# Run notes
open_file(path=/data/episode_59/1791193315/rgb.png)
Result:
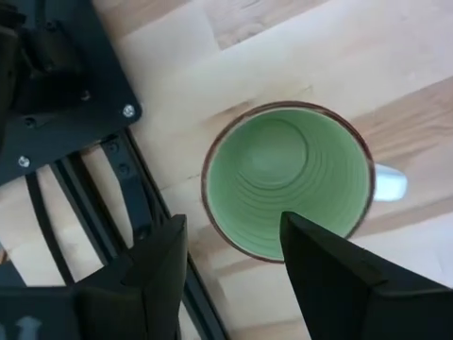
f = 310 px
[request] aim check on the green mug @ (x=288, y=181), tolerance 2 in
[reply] Nope
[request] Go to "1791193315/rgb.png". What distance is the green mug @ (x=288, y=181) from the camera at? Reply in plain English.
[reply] Estimated at 10.1 in.
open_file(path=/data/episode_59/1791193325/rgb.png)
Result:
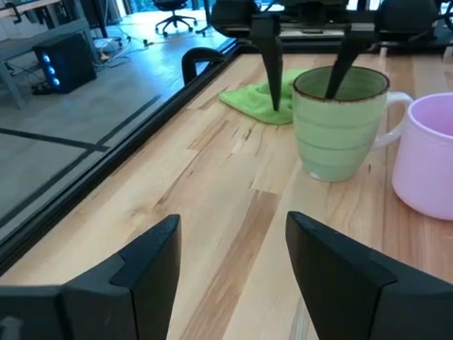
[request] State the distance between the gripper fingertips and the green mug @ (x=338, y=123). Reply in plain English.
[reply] 8.4 in in a straight line.
